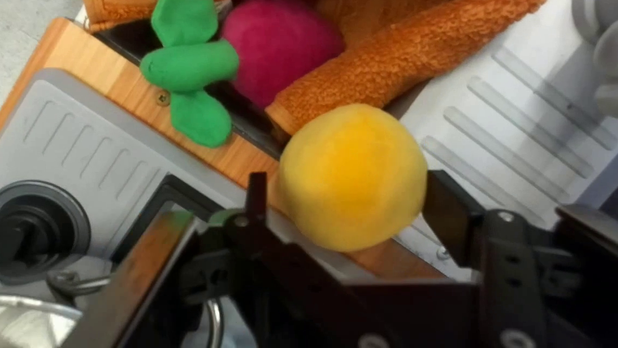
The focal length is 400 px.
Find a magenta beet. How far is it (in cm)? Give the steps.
Position in the image: (278, 39)
Endpoints: (243, 0), (300, 77)
Size in pixels = √((300 − 243)² + (77 − 0)²) = 96 px
True size ≈ 4.6 cm
Distance = focal length × true size ÷ size in pixels = 400 × 4.6 ÷ 96 = 19.2 cm
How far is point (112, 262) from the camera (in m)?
0.191
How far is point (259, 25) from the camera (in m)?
0.191
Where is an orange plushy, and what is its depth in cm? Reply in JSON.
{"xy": [353, 174], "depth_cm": 14.8}
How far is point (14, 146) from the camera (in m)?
0.183
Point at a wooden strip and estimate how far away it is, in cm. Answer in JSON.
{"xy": [104, 75], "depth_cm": 19.0}
